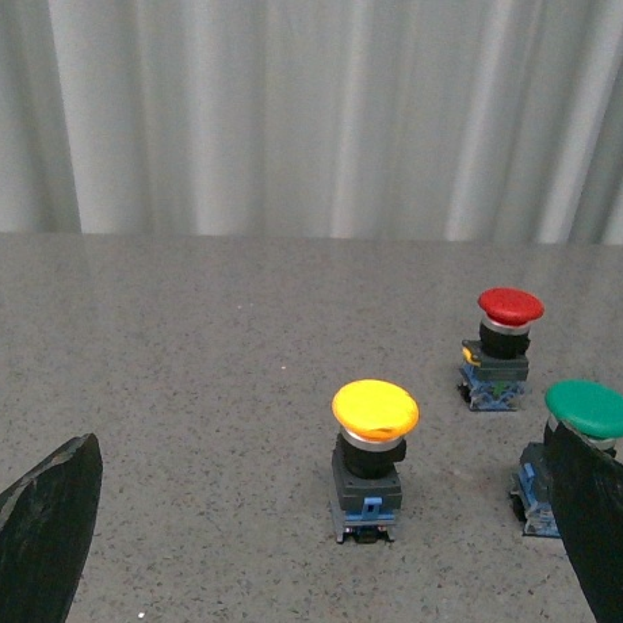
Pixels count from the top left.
Q: How far into the scene is the red button at (507, 305), counting from the camera? (in centimeters) Roughly is fine. Use a full sentence.
A: Measured from the camera, the red button at (507, 305) is 33 centimetres away.
Q: How much does the wrist need to advance for the fingertips to be even with the green button at (595, 409)? (in centimeters) Roughly is fine. Use a full sentence.
A: Projected onto the approach axis, the distance from the fingertips to the green button at (595, 409) comes to 12 centimetres.
Q: can u tell if the green button at (595, 409) is left or right of gripper
Use a full sentence.
A: Relative to the gripper, the green button at (595, 409) is on the right.
